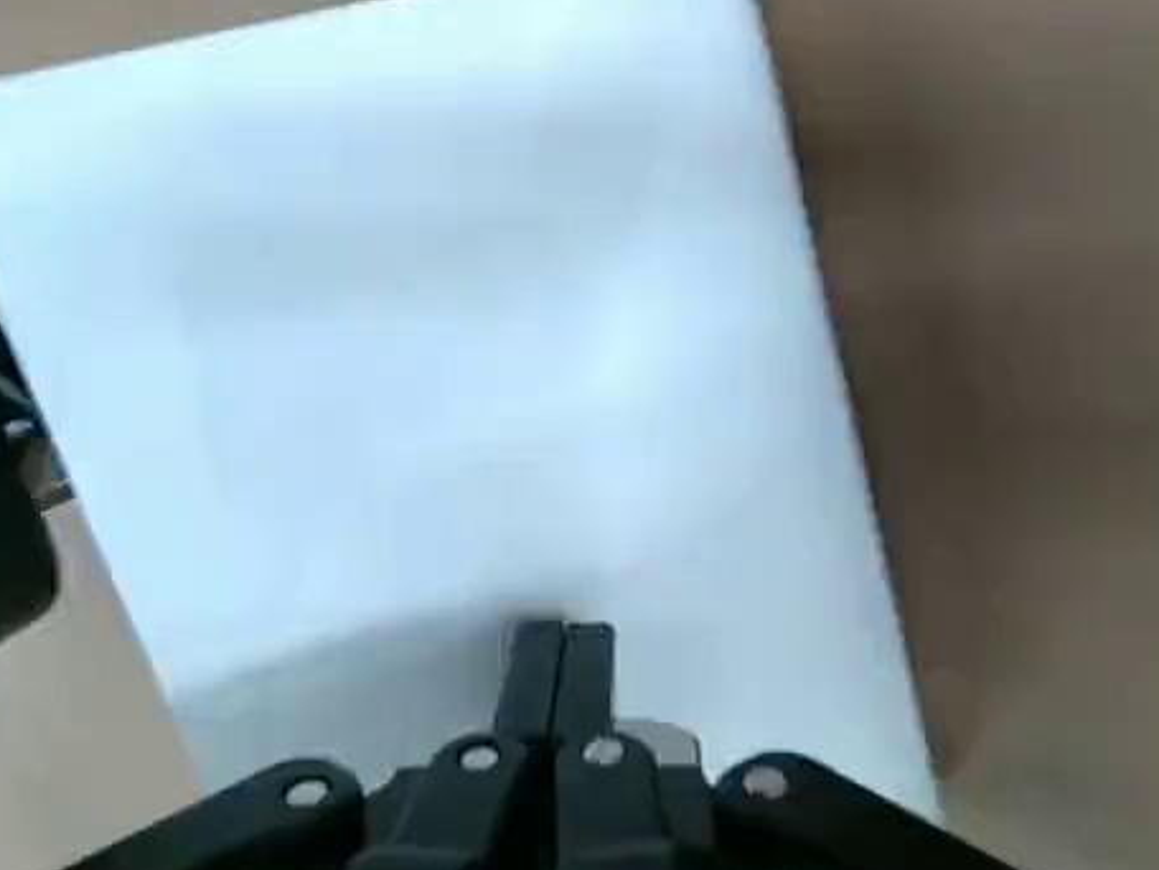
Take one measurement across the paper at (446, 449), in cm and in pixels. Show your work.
Real size: about 13.4 cm
Edge pixels: (95, 528), (837, 363)
Size in the image = sqrt((837 - 95)^2 + (528 - 363)^2) = 760 px
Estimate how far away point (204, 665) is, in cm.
15.5
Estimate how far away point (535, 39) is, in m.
0.15
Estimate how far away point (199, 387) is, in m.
0.14
